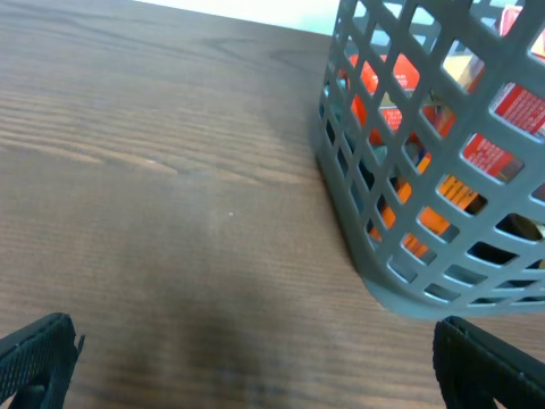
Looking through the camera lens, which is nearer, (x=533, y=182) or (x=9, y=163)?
(x=533, y=182)

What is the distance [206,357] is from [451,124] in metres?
0.178

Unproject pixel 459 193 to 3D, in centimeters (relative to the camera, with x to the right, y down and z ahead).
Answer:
(8.8, -0.5, 17.9)

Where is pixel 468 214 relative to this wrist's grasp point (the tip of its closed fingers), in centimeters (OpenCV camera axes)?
(9.7, -2.9, 8.0)

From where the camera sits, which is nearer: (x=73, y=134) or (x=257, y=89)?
(x=73, y=134)

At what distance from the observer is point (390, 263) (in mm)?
235

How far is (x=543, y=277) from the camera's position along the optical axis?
8.60 inches

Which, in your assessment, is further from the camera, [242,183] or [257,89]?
[257,89]

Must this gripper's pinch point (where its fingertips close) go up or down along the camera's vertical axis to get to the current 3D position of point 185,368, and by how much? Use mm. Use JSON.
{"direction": "down", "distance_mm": 60}

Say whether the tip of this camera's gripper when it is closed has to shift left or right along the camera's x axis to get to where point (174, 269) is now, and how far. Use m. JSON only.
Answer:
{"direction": "left", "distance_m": 0.061}

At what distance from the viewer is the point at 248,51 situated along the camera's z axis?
0.487 metres

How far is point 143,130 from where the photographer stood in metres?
0.340

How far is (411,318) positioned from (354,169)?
0.111 metres

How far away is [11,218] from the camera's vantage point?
0.248m

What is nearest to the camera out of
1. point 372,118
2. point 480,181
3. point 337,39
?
point 480,181

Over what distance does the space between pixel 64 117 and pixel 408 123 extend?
298mm

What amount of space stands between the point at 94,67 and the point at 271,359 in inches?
14.04

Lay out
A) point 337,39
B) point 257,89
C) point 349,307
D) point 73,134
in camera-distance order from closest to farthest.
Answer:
point 349,307
point 337,39
point 73,134
point 257,89

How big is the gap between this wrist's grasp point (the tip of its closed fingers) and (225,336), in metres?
0.140

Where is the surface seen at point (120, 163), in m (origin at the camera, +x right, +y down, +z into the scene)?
(-0.128, -0.035, 0.306)

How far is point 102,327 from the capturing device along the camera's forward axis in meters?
0.212

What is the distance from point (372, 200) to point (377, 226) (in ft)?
0.055

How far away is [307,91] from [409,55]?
0.886 ft

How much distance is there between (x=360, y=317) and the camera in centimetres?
25.4

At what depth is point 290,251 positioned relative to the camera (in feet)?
0.917

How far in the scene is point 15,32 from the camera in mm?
410

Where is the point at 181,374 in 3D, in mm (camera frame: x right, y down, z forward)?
(-52, 96, 204)
